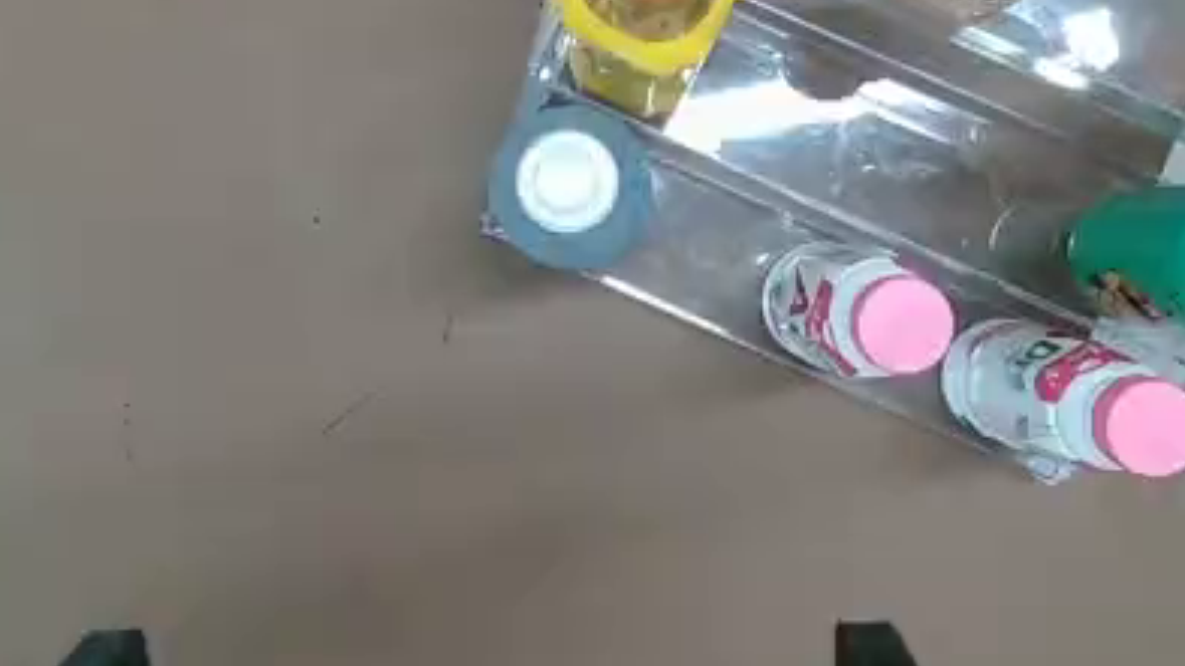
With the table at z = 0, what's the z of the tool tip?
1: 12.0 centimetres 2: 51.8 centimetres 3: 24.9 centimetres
2
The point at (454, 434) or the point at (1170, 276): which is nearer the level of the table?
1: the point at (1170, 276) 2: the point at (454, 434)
2
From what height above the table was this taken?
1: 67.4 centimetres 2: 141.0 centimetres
1
